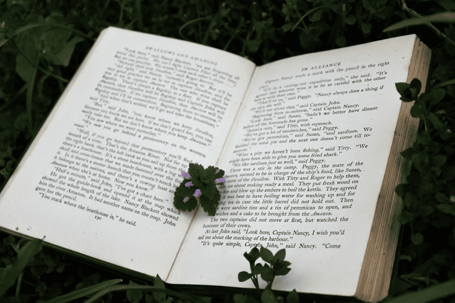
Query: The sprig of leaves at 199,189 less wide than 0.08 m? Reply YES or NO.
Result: YES
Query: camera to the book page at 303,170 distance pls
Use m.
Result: 0.288 m
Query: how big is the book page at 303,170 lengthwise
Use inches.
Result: 7.2 in
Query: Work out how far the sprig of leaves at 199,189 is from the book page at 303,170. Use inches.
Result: 2.7 in
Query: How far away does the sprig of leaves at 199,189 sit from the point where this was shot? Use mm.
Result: 299 mm
